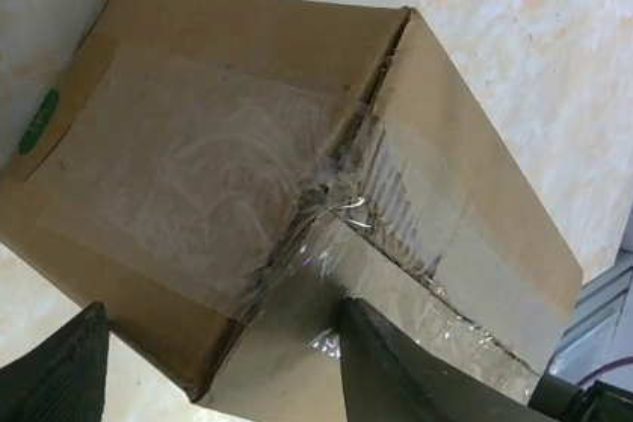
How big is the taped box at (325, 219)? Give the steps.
True size: about 20.1 cm
Opposite edges: (74, 57), (545, 362)
Size in the image = sqrt((545 - 74)^2 + (362 - 57)^2) = 561 px
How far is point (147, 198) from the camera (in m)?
0.16
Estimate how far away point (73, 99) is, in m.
0.20
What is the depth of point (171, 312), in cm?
14.1
